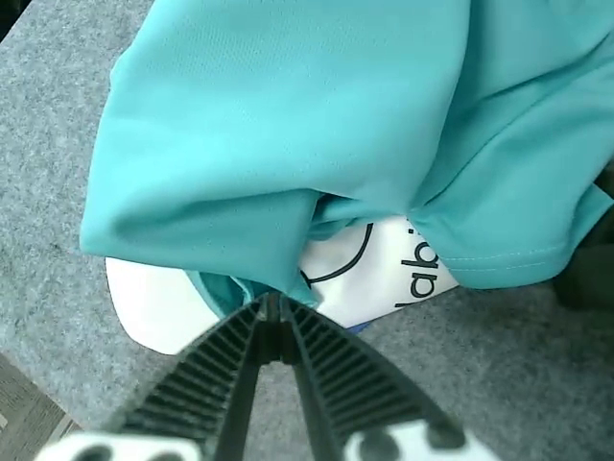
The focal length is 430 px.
I'd like to know the distance between pixel 195,44 and pixel 48,254. Give it in metres.
0.208
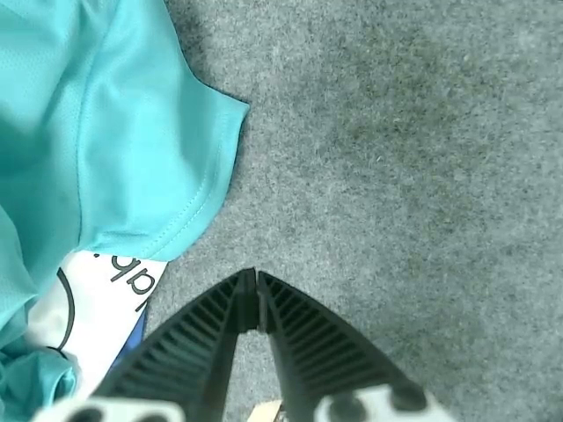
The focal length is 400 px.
I'd like to know the distance between pixel 380,298 and pixel 181,68. Give it in metres.
0.171
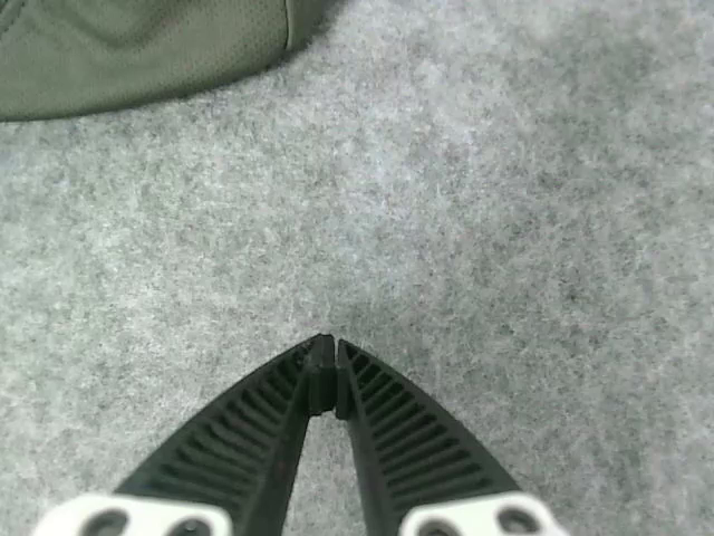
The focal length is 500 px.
I'd like to know the distance between pixel 147,370 and pixel 115,509. Give it in metres.
0.077
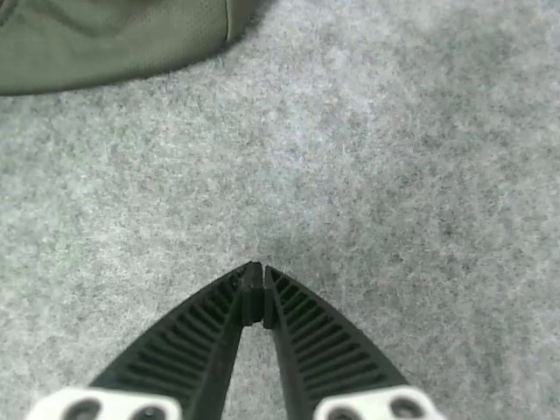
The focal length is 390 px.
I'd like to know the distance between pixel 297,75 and pixel 407,113. Give it in metres.
0.042
